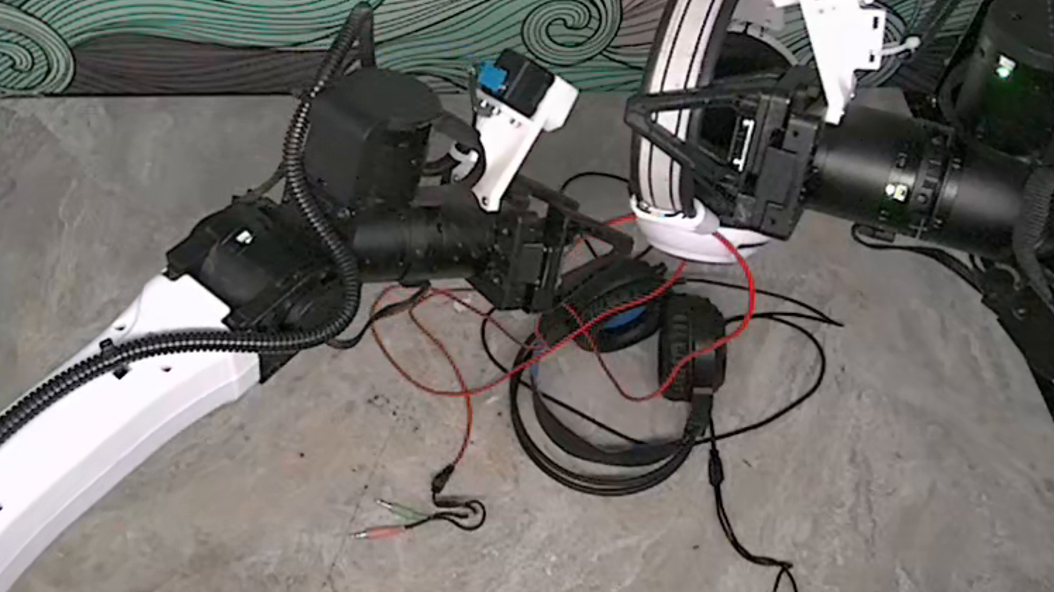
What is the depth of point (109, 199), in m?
1.166
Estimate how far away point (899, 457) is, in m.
0.953
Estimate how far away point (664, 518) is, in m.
0.914
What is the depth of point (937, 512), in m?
0.923
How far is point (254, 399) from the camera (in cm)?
98.6
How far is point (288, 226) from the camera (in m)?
0.575
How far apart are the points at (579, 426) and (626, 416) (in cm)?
4.7
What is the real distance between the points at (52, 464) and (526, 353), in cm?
59.7
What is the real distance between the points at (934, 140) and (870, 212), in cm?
4.4
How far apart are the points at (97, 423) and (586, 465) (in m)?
0.582
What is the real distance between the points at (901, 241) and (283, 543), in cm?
72.7
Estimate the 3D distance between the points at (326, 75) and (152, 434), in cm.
20.3
